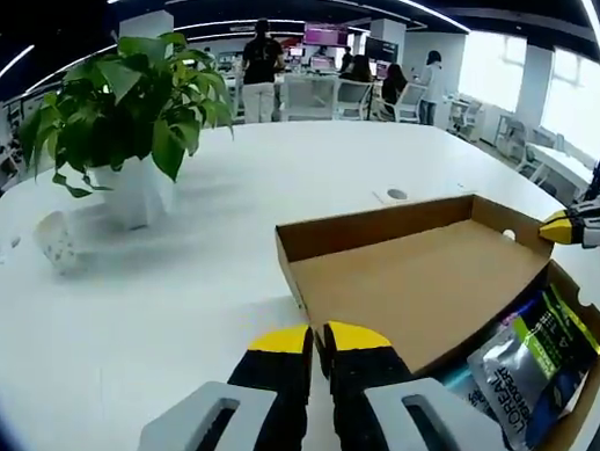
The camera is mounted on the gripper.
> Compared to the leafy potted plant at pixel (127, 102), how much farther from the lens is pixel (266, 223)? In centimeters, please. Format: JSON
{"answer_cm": 16.5}
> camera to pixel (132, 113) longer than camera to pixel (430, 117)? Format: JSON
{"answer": false}
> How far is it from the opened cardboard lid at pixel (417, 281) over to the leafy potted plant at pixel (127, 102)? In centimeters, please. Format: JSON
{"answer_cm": 36.6}
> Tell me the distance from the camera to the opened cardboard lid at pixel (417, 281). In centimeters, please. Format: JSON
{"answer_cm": 19.5}
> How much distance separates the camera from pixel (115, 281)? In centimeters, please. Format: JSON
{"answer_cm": 26.4}
